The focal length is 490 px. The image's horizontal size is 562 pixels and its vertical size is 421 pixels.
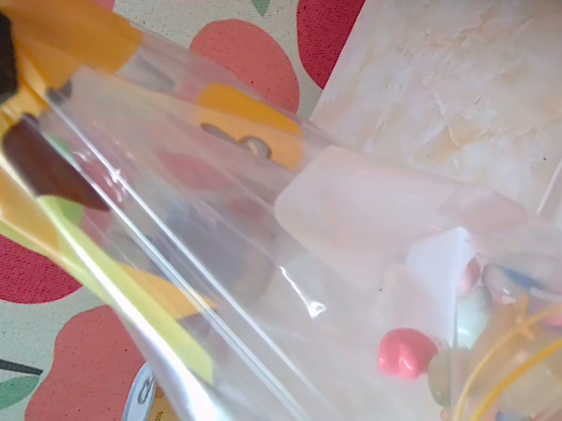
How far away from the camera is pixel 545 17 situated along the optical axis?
0.290 metres

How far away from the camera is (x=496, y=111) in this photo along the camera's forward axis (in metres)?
0.304

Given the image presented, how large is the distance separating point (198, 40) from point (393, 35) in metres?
0.218

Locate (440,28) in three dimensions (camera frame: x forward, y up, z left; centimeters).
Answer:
(39.5, 14.3, -13.2)

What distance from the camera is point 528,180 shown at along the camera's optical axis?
0.261 m

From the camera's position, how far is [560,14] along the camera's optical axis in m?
0.279

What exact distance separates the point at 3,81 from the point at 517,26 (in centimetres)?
30.3

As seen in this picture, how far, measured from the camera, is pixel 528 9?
12.09 inches

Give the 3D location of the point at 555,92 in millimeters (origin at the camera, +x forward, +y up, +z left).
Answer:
(264, 68, -162)

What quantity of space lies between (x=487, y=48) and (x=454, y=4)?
0.248 feet

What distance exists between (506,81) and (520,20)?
0.046 meters

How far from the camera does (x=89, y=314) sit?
657 millimetres

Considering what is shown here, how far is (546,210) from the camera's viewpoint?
23.4 centimetres

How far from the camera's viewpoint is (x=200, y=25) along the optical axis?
0.577 metres

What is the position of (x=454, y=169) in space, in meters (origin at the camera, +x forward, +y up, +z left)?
(0.324, 0.028, -0.119)

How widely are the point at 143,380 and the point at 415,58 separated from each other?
396 mm

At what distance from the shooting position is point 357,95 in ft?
1.599
